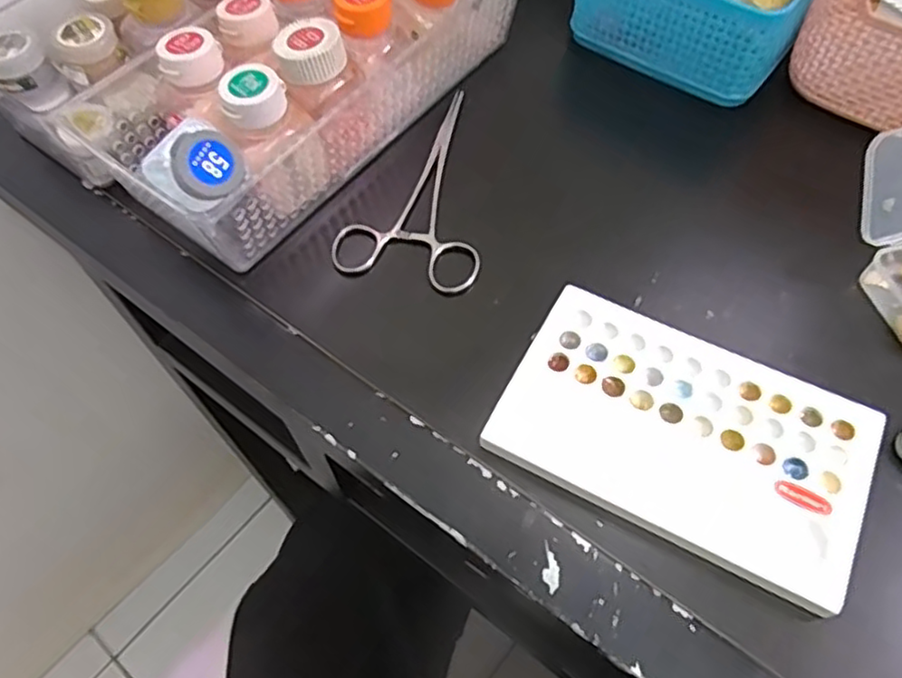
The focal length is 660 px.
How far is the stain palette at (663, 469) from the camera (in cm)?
29.4
